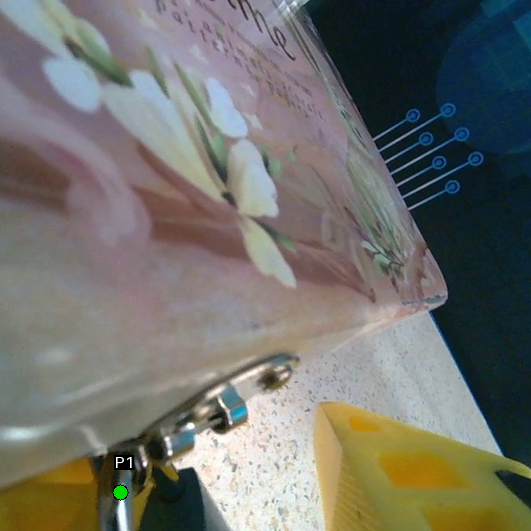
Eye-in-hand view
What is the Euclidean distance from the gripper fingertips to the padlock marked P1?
3.9 cm

